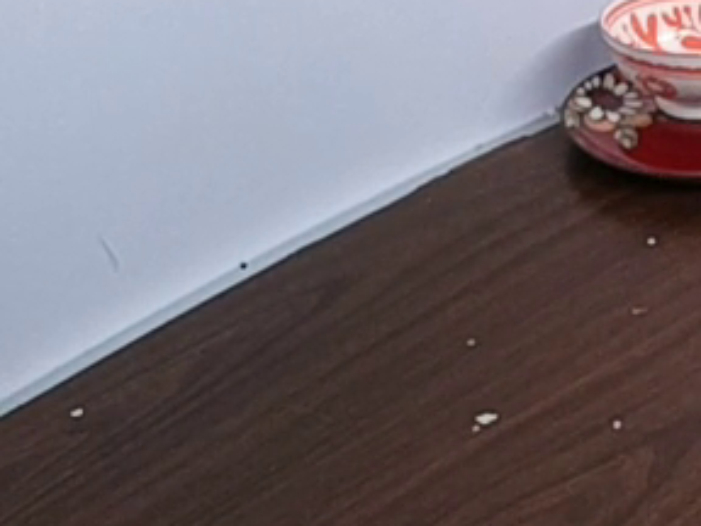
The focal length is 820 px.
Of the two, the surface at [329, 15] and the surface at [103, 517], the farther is the surface at [329, 15].
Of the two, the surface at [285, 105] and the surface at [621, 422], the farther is the surface at [285, 105].
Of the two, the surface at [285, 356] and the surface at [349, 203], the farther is the surface at [349, 203].
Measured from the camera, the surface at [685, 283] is 36.8 cm away.
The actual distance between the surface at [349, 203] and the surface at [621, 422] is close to 24.5 cm.
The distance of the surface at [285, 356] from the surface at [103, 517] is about 11.8 cm.
